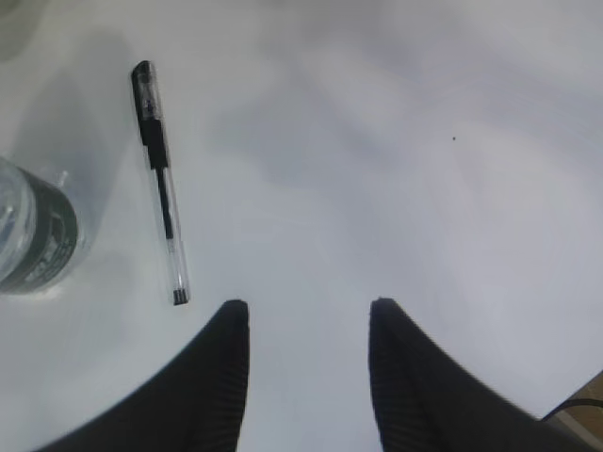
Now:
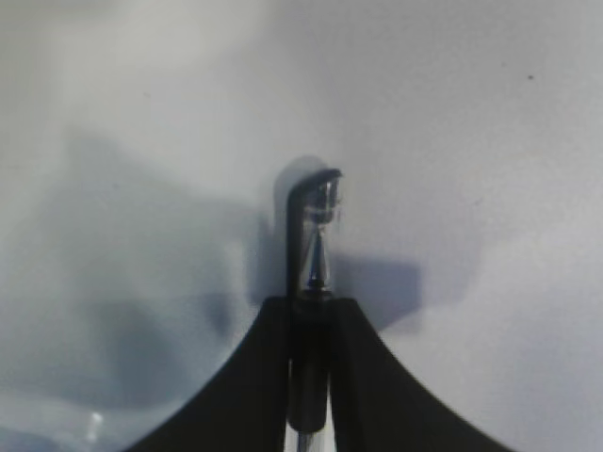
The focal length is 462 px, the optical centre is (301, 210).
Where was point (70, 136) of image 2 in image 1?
[67, 53]
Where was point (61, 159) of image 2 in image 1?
[63, 61]
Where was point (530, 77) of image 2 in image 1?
[237, 38]
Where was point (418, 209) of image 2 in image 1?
[203, 82]
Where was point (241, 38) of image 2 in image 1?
[134, 22]
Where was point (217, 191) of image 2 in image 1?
[123, 74]
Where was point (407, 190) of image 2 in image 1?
[198, 75]
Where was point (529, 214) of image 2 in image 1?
[245, 84]
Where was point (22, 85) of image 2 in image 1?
[51, 35]
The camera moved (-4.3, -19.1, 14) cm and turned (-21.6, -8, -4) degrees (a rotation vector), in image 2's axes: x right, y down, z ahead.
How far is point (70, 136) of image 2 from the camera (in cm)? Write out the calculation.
In image 1: (67, 53)
Lens distortion: small
Corrected for the turn = (67, 53) rotated by (21.6, 8, 4) degrees = (119, -181)
Disparity in y = -181 - 136 = -317 px
Pixels from centre = -181 - 210 = -391 px
Depth = (focal length * move down - pixels from centre * move ahead) / disparity = (462 * (-19.1) - (-391) * 14) / (-317) = (-8824.2 - (-5474)) / (-317) = -3350.2 / (-317) = 10.6 cm
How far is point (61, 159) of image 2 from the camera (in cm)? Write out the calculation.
In image 1: (63, 61)
Lens distortion: small
Corrected for the turn = (63, 61) rotated by (21.6, 8, 4) degrees = (116, -169)
Disparity in y = -169 - 159 = -328 px
Pixels from centre = -169 - 210 = -379 px
Depth = (focal length * move down - pixels from centre * move ahead) / disparity = (462 * (-19.1) - (-379) * 14) / (-328) = (-8824.2 - (-5306)) / (-328) = -3518.2 / (-328) = 10.7 cm
